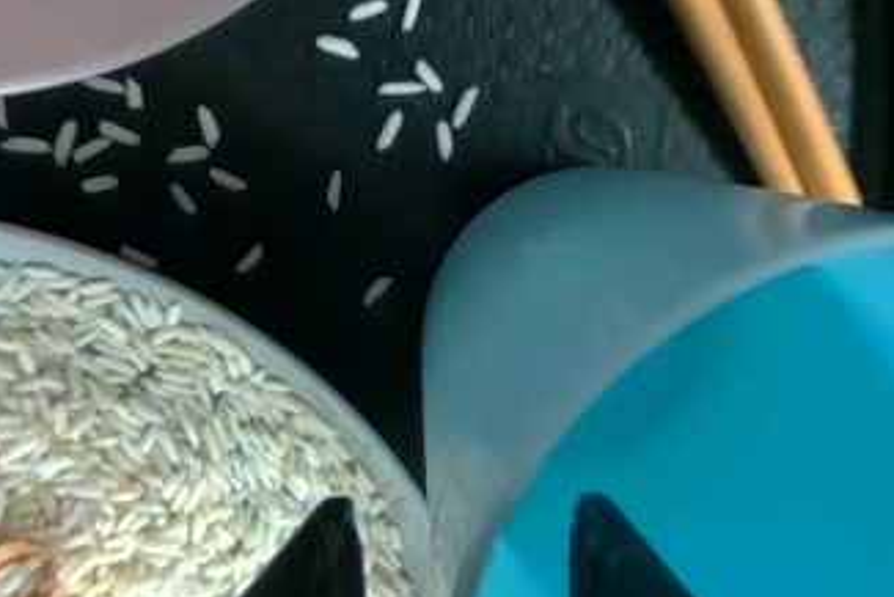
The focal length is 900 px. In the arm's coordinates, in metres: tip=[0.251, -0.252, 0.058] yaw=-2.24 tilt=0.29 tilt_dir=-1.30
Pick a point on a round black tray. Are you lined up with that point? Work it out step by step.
Round black tray: pixel (546, 28)
Spot straight below the gripper: (402, 337)
Offset right in the image ~ 0.025 m
Offset up in the image ~ 0.054 m
Image right, in the arm's axes = (cos(yaw), sin(yaw)) = (cos(-2.24), sin(-2.24)) = (-0.620, -0.784)
Image up, in the arm's axes = (-sin(yaw), cos(yaw)) = (0.784, -0.620)
Move = offset right * image right + offset up * image up = 0.025 * (-0.620, -0.784) + 0.054 * (0.784, -0.620) = (0.027, -0.053) m
New position = tip + move = (0.251, -0.252) + (0.027, -0.053) = (0.278, -0.305) m
Length of the move = sqrt(0.027**2 + (-0.053)**2) = 0.059 m
Lined up (within 0.02 m)? 0.059 >= 0.02, so no
